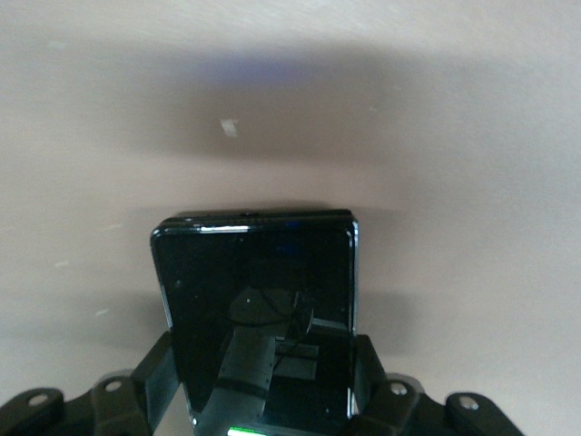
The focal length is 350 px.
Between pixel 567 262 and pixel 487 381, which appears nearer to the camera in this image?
pixel 567 262

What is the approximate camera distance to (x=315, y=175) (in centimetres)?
12.4

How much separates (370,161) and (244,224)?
0.159 feet

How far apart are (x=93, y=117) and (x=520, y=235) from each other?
15.9 cm

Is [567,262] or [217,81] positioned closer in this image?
[217,81]

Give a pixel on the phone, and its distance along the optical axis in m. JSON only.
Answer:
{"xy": [258, 301], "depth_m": 0.126}

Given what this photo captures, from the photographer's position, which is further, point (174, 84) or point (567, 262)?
point (567, 262)

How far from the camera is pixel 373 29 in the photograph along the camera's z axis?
105 millimetres

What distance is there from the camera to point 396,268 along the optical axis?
139 mm

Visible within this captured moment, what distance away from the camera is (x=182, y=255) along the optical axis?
12.2cm

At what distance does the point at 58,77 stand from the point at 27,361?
0.13 metres

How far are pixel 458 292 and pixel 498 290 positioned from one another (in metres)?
0.02

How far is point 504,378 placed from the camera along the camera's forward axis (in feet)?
0.53

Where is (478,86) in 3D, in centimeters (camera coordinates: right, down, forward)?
(5.9, -4.2, 11.1)

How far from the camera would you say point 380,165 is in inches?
4.80

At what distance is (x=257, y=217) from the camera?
0.12 meters

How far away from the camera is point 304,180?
12.5 centimetres

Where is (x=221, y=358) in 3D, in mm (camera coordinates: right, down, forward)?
(-27, 54, 135)
